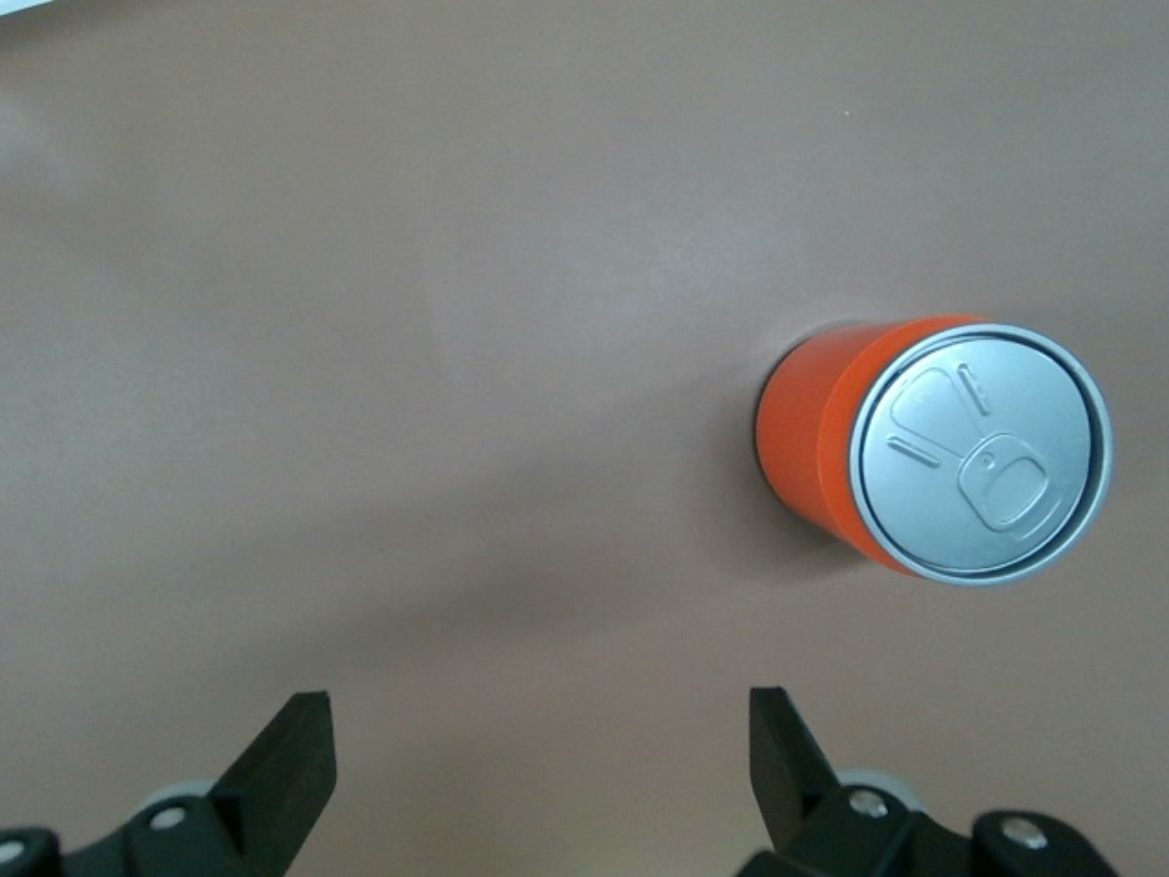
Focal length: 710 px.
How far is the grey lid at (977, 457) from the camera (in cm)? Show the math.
Real size: about 16.3 cm
Endpoints: (886, 549), (1075, 360)
Size in pixels = sqrt((1075 - 886)^2 + (549 - 360)^2) = 267 px
Distance = focal length * real size / size in pixels = 710 * 16.3 / 267 = 43.3 cm
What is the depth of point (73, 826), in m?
0.67
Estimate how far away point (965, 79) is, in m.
0.60
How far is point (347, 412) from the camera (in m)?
0.63
